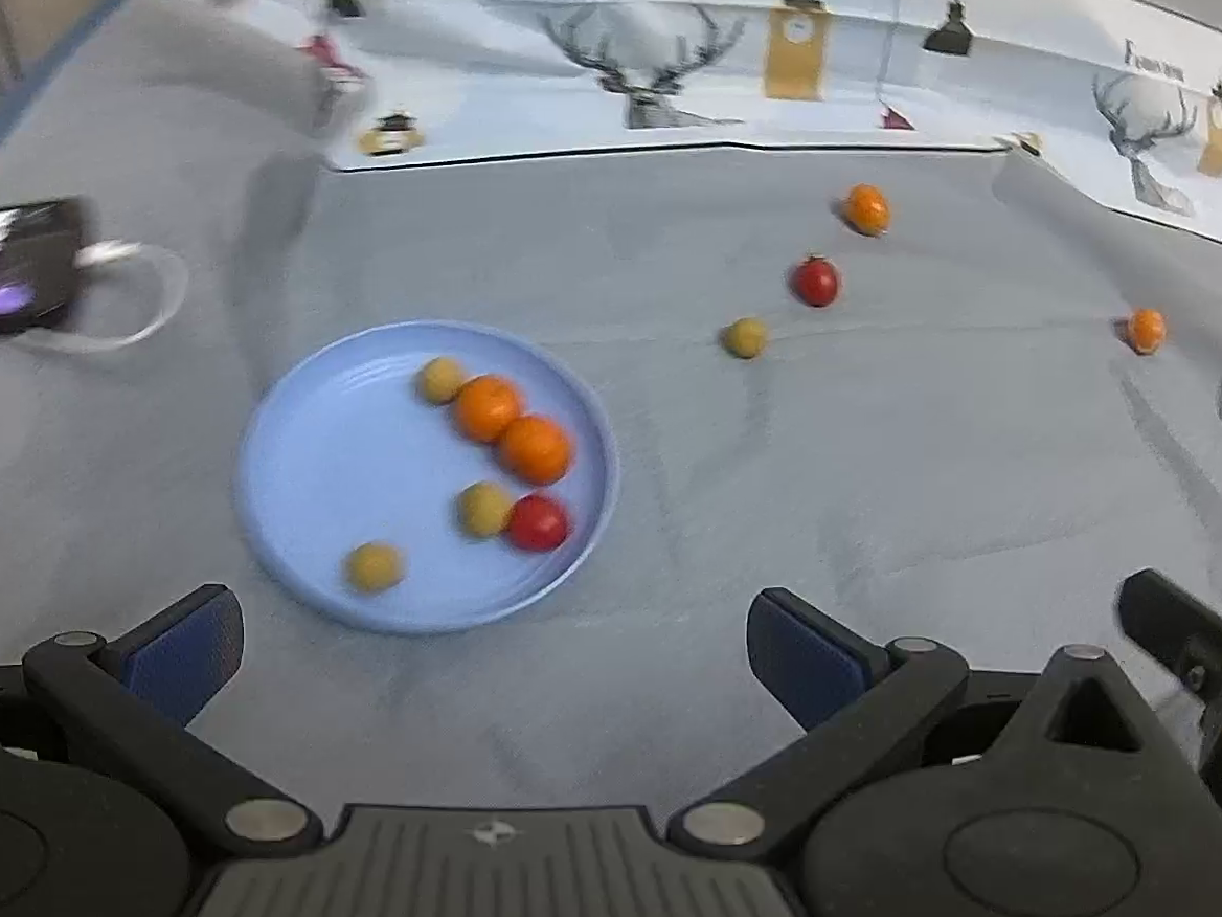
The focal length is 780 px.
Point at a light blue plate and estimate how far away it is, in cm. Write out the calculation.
Location: (344, 459)
Endpoints: (238, 476), (616, 476)
Span in pixels = 616 - 238 = 378 px
Real span ≈ 19.8 cm
Distance from the camera = focal length * real span / span in pixels = 780 * 19.8 / 378 = 40.9 cm
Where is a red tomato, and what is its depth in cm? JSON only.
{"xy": [536, 520], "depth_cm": 38.4}
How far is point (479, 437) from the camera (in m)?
0.43
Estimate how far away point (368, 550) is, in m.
0.37
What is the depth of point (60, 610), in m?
0.26
